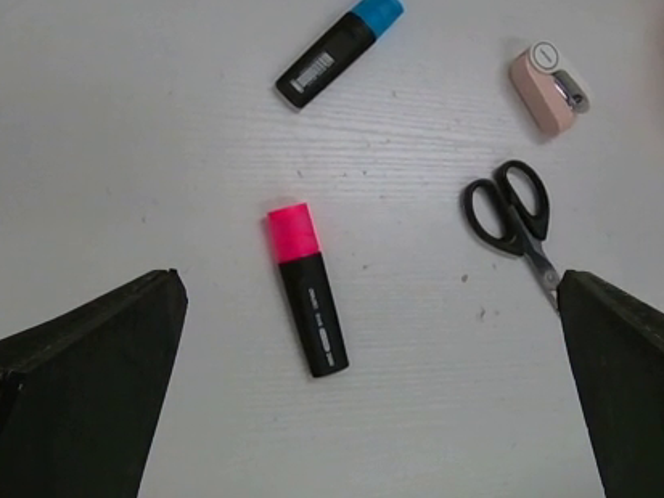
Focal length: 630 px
(1) Please report the distance between the lens and the black-handled scissors at (512, 214).
Solution: 42.8cm
(2) What's the straight distance from the pink-and-black highlighter at (307, 310) over to the black-handled scissors at (512, 214)?
Solution: 15.9cm
(3) Give the depth of the spot at (418, 440) relative to the camera.
Solution: 39.9cm
(4) What's the range from the camera to the pink-and-black highlighter at (307, 310)?
Solution: 38.1cm
(5) Tell me: the spot at (7, 140) or the spot at (597, 29), which is nearer the camera?
Solution: the spot at (7, 140)
(6) The spot at (180, 4) is how far from the blue-capped black marker at (340, 48)?
Solution: 10.4cm
(7) For this image, determine the depth of the blue-capped black marker at (340, 48).
Solution: 40.6cm
